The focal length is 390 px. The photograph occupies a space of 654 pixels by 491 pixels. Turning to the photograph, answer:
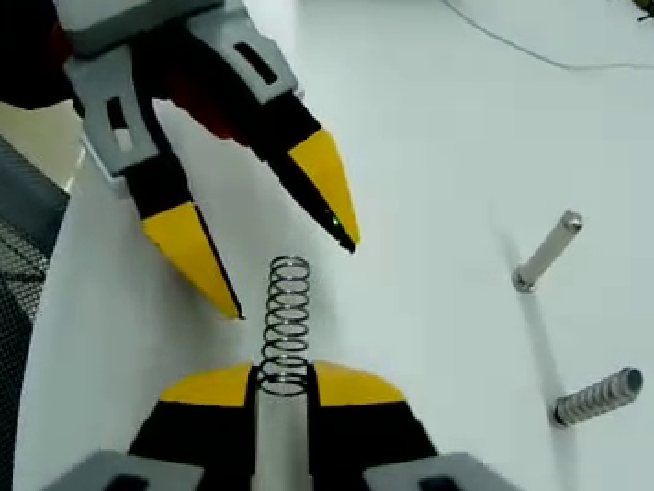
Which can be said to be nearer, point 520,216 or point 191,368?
point 191,368

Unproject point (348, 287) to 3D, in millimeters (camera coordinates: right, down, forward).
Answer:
(11, 22, 200)

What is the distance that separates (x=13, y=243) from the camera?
0.197 metres

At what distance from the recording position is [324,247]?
21.3cm

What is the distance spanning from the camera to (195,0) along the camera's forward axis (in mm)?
134

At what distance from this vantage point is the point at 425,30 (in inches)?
14.25

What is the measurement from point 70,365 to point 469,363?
20.1cm

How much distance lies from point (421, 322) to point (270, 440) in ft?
0.300

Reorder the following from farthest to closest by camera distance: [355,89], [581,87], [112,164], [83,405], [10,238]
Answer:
[581,87] → [355,89] → [10,238] → [83,405] → [112,164]

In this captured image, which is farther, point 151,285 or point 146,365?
point 151,285

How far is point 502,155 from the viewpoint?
0.844 ft

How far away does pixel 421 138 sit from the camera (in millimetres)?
264

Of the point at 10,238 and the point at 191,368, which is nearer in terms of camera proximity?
the point at 191,368

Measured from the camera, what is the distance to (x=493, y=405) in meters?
0.166

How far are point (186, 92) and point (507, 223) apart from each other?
0.664ft

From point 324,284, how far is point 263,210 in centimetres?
5.9

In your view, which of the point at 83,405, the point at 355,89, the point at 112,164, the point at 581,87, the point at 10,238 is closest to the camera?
the point at 112,164

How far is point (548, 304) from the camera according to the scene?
195mm

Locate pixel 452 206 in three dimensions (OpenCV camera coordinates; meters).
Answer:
(0.078, -0.022, 0.231)

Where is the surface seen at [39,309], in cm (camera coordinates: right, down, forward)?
(-16.5, 4.5, 18.0)

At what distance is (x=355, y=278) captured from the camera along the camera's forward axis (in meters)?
0.203

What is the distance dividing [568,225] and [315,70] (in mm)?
244

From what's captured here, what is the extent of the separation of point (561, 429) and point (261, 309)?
0.169 meters
